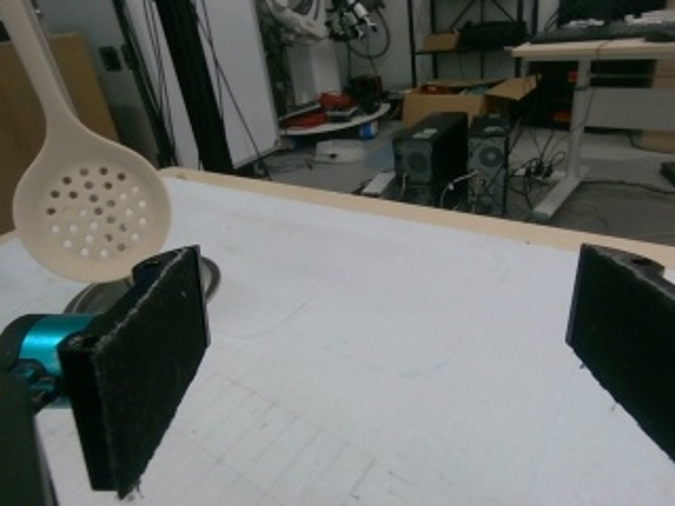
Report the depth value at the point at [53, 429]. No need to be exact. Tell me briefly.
The camera is 0.3 meters from the point at [53, 429].

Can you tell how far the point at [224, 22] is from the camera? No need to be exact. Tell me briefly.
Maybe 2.4 meters.

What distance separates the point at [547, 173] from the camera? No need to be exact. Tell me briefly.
I'd estimate 2.0 meters.

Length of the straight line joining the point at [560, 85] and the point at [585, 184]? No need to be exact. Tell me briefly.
That's roughly 0.8 meters.

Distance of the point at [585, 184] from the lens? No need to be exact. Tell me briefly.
Estimated at 2.0 meters.

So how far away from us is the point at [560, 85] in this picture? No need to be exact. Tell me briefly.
2.5 meters, roughly.

